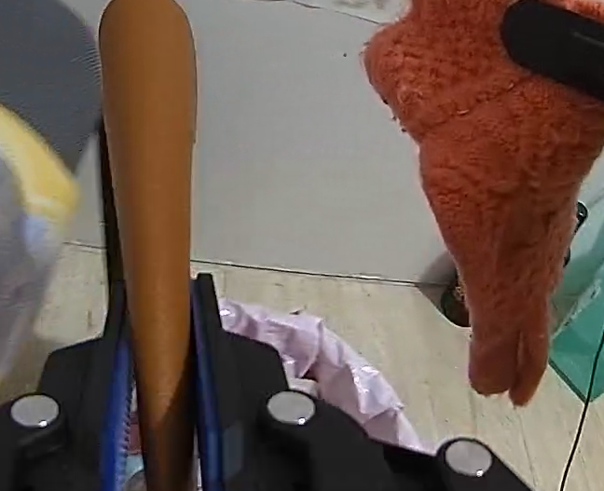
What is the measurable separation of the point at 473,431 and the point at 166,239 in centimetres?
78.0

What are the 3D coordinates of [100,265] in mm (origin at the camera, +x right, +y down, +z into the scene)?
(-276, 30, 759)

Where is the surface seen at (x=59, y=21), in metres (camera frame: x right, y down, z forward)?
(-0.139, -0.130, 0.294)

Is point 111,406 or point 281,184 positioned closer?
point 111,406

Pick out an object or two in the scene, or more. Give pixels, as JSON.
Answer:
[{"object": "pale pink bag", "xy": [348, 402]}]

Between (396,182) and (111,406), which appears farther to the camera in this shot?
(396,182)

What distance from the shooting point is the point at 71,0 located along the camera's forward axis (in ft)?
1.65

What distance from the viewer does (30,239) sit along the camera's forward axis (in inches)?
8.57

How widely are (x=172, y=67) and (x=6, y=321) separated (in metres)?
0.15

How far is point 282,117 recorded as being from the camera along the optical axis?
0.65 m

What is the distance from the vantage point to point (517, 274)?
17.2cm

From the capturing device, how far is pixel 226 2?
0.54m

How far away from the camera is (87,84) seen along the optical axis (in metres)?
0.28

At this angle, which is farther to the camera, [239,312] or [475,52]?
[239,312]

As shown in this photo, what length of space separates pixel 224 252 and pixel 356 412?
1.403 ft

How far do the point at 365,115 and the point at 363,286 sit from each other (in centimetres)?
31.7

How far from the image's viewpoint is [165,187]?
110 millimetres

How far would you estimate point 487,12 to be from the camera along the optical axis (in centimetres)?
15.1
